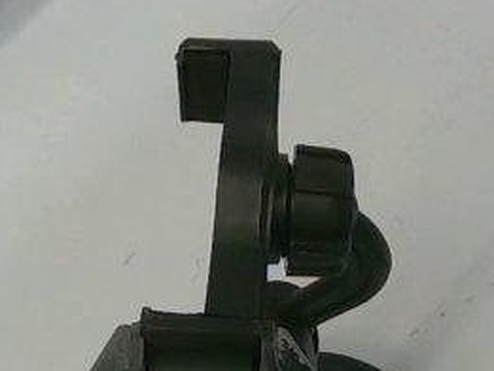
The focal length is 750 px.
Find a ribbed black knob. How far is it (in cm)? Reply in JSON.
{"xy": [324, 209], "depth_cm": 15.2}
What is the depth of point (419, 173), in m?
0.41
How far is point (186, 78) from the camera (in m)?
0.17
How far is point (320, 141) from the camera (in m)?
0.43
